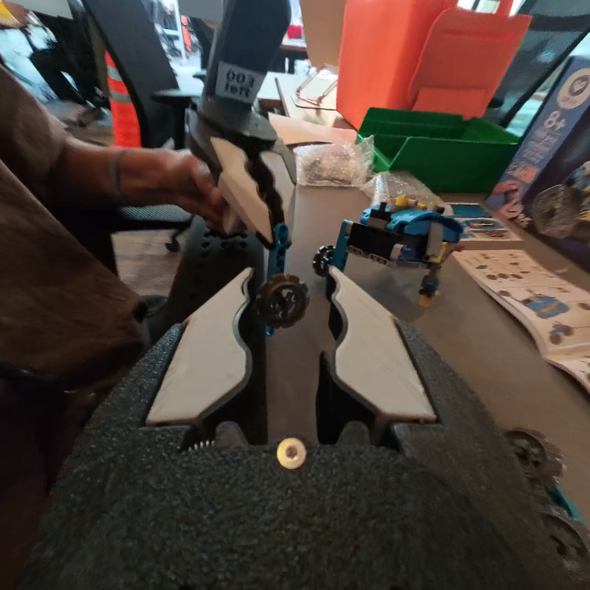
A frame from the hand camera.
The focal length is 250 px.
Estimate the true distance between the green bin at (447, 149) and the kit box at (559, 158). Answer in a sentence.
The segment joining the green bin at (447, 149) and the kit box at (559, 158) has a length of 15.9 centimeters.

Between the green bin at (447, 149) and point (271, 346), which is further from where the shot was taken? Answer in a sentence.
Between the green bin at (447, 149) and point (271, 346), the one that lies farther from the camera is the green bin at (447, 149).

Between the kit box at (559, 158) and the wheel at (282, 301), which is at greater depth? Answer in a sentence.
In this photo, of the kit box at (559, 158) and the wheel at (282, 301), the more distant one is the kit box.

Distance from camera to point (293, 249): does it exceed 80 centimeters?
No.

